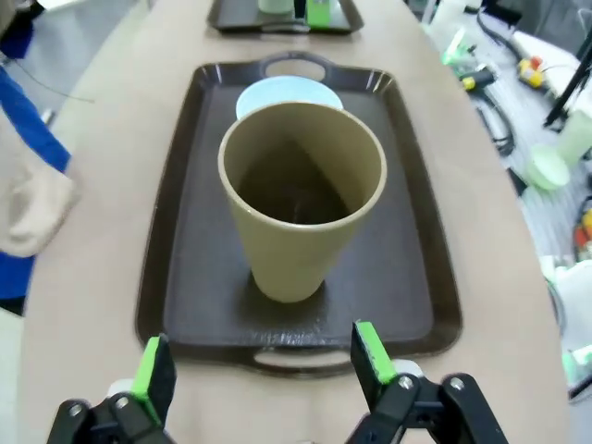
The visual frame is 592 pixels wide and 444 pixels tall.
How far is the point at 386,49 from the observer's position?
527 millimetres

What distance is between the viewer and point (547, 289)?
1.043 feet

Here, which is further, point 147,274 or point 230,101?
point 230,101

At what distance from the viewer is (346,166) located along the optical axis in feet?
0.699

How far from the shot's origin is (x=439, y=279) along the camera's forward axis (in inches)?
11.76

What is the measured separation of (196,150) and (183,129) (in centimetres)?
3.0

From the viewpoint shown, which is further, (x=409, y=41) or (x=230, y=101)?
(x=409, y=41)

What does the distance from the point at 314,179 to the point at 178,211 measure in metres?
0.159

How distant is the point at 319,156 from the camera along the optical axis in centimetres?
22.5

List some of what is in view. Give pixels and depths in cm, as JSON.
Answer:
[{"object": "tan tumbler", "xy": [300, 199], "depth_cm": 27.0}]

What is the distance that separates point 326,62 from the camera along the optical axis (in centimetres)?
44.3

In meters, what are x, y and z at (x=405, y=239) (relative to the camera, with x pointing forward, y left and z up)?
(0.333, -0.121, -0.010)

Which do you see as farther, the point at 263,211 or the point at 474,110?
the point at 474,110

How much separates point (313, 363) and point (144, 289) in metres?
0.157

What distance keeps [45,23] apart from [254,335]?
12.669 feet

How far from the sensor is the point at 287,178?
249 mm

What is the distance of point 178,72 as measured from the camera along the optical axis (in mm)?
461

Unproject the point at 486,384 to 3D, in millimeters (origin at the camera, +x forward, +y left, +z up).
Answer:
(264, -193, -151)
